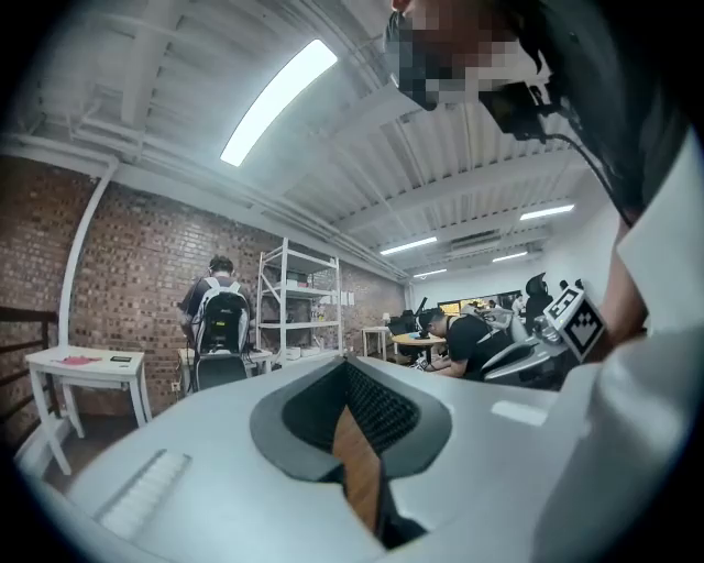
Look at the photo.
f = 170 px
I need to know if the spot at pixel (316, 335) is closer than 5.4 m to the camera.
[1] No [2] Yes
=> [2]
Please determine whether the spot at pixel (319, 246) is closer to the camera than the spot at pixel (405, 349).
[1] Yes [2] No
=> [2]
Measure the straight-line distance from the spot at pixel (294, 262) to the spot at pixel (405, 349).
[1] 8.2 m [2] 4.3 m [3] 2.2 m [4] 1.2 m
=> [3]
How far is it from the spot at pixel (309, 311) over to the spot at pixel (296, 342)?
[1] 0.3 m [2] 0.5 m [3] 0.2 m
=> [2]
